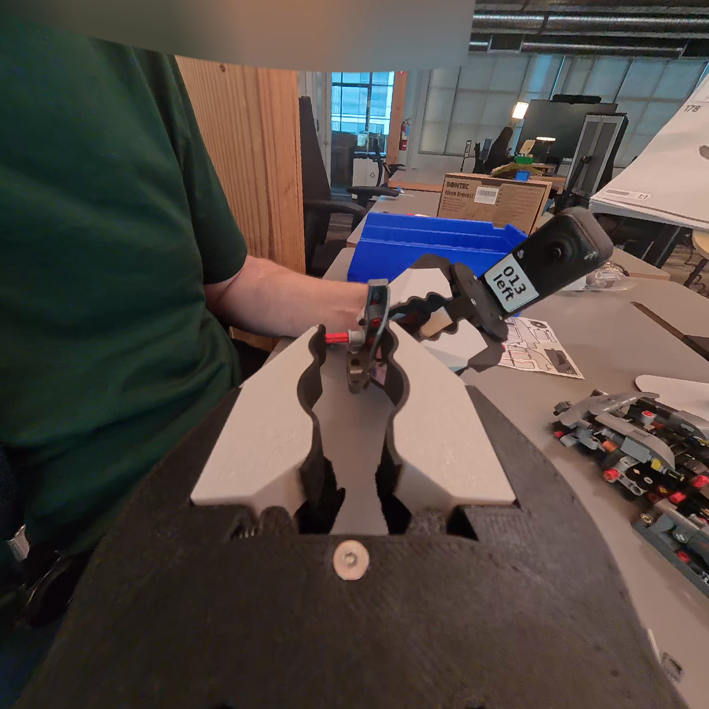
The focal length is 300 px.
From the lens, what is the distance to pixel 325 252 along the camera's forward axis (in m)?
1.296

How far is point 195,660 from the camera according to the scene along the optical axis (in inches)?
1.55

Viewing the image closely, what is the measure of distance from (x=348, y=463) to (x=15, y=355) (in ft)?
0.721

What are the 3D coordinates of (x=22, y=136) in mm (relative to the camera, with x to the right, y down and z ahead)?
(-162, -106, 145)

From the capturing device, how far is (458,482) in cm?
6.6

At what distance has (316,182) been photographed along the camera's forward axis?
50.47 inches

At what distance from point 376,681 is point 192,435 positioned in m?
0.062

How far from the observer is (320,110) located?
499.9 cm

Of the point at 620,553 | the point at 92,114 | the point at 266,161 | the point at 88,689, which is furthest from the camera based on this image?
the point at 266,161

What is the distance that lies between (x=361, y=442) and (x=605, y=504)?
0.650ft

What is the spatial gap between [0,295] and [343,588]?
8.57 inches

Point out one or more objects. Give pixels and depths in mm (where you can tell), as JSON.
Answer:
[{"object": "blue bin", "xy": [433, 242]}, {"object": "cardboard box", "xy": [495, 199], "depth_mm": 864}, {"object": "curved grey panel", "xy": [375, 314], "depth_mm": 130}, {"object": "partly built grey car model", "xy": [637, 445], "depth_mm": 229}, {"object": "instruction sheet", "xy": [537, 351], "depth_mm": 408}, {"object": "red pin", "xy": [336, 338], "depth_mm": 155}]

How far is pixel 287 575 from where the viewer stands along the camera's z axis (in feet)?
0.156

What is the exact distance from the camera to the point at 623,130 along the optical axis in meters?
1.236

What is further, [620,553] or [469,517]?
[620,553]

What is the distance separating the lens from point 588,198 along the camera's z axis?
4.549 ft

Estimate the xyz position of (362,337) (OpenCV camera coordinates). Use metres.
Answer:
(0.004, -0.008, 0.138)

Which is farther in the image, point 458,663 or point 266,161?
point 266,161
